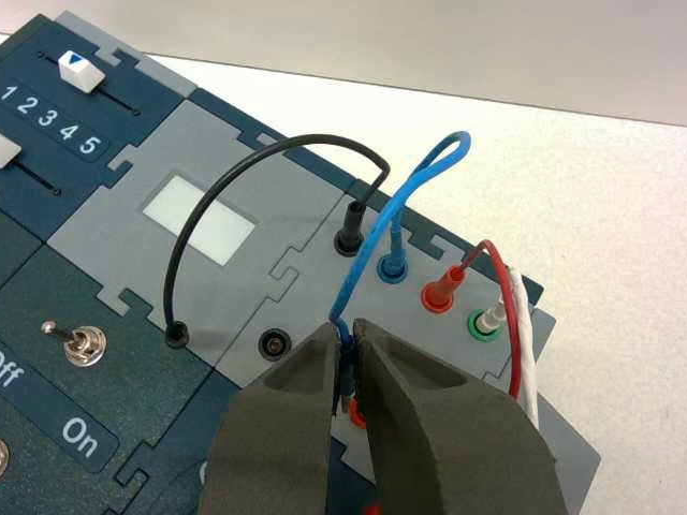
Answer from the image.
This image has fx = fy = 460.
* **the red plug at (439, 293) distance to camera:** 18.9 cm.
* **closer: the point at (584, 55) or the blue socket at (392, 269):** The blue socket at (392, 269).
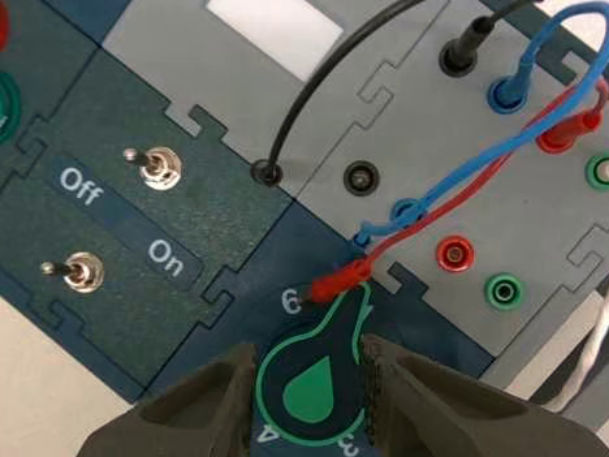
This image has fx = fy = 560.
* **the box at (121, 182) distance to camera:** 22.1 cm.
